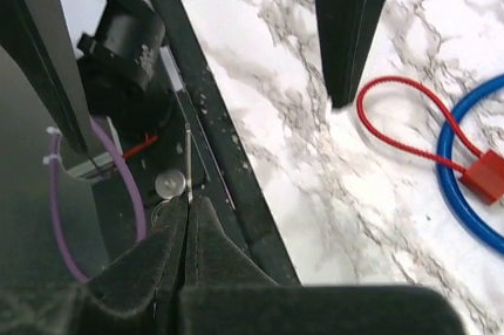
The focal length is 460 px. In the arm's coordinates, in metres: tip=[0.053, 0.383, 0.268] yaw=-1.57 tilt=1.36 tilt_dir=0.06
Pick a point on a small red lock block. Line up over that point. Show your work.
Small red lock block: pixel (490, 177)
Spot straight below the gripper: (284, 312)
Error right in the picture: about 0.168 m
Error up in the picture: about 0.089 m
Picture right, in the arm's axes = (cos(yaw), sin(yaw)) = (cos(-1.57), sin(-1.57)) = (0.001, -1.000)
Picture up, in the arm's axes = (-sin(yaw), cos(yaw)) = (1.000, 0.001)
Move = error right * picture right + error up * picture up = 0.168 * (0.001, -1.000) + 0.089 * (1.000, 0.001) = (0.089, -0.168) m
Goal = tip + move = (0.053, 0.383) + (0.089, -0.168) = (0.142, 0.215) m
Distance to move = sqrt(0.089^2 + (-0.168)^2) = 0.190 m
Lined up already (within 0.02 m)? 0.190 >= 0.02, so no
